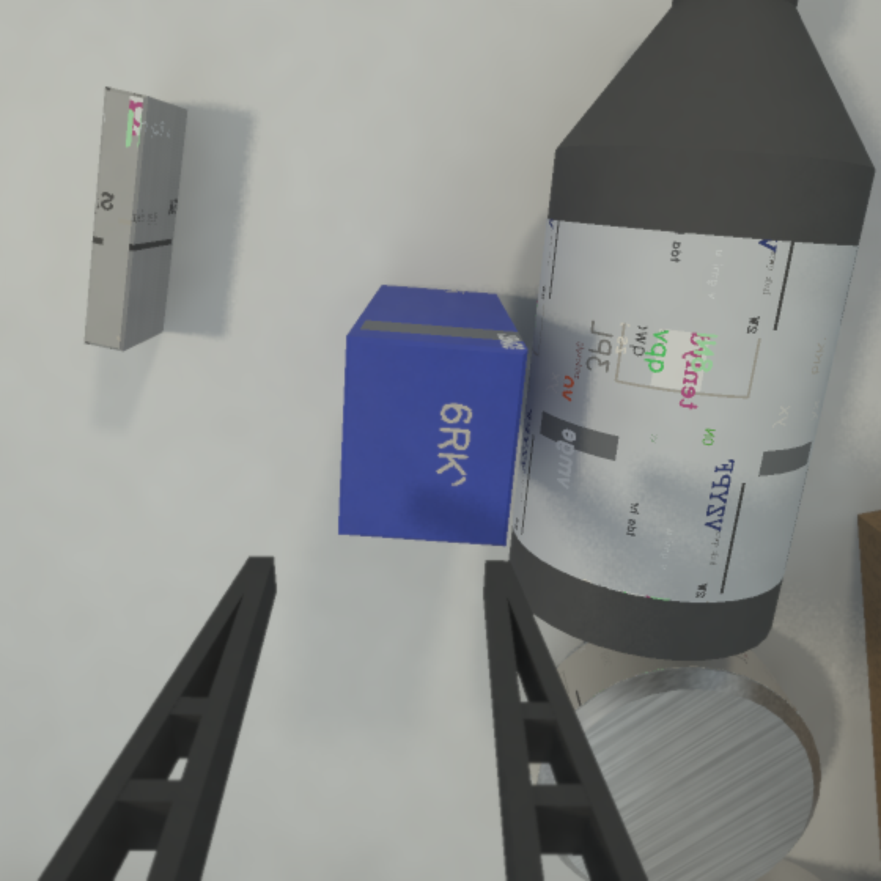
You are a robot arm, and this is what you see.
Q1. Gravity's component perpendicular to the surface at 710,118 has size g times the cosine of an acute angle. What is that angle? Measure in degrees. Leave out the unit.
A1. 39

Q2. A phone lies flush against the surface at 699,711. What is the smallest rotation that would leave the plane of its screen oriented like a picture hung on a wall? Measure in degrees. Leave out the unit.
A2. 90

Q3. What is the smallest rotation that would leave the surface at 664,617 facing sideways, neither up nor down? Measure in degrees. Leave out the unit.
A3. 87

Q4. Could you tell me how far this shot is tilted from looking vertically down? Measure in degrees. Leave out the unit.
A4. 17

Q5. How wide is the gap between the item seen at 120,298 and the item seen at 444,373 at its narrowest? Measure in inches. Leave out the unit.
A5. 2.3

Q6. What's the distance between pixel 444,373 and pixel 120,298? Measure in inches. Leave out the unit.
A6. 3.8

